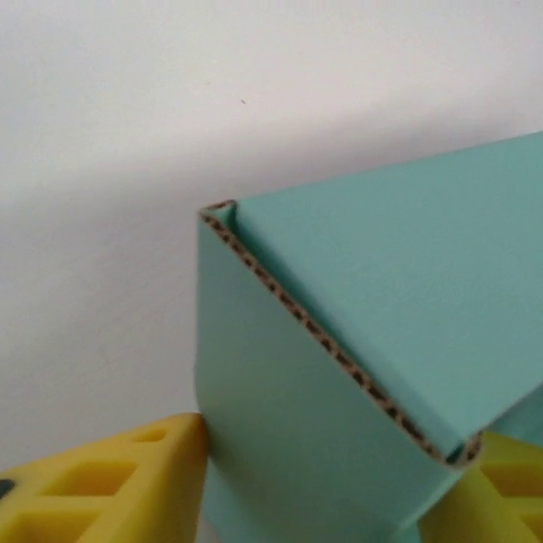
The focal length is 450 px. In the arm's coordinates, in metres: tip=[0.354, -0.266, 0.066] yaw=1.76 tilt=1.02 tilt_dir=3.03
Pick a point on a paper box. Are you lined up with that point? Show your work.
Paper box: at (436, 306)
Going straight down, the gripper lands at: (317, 436)
Offset right in the image ~ -0.005 m (measured in the arm's xy plane; from this camera angle, the point appears right of the landing spot)
Offset up in the image ~ 0.010 m
Image right, in the arm's axes = (cos(yaw), sin(yaw)) = (cos(1.76), sin(1.76)) = (-0.188, 0.982)
Image up, in the arm's axes = (-sin(yaw), cos(yaw)) = (-0.982, -0.188)
Move = offset right * image right + offset up * image up = -0.005 * (-0.188, 0.982) + 0.010 * (-0.982, -0.188) = (-0.009, -0.007) m
New position = tip + move = (0.354, -0.266) + (-0.009, -0.007) = (0.345, -0.273) m
Distance to move = sqrt((-0.009)**2 + (-0.007)**2) = 0.011 m
Lined up (within 0.02 m)? 0.011 < 0.02, so yes
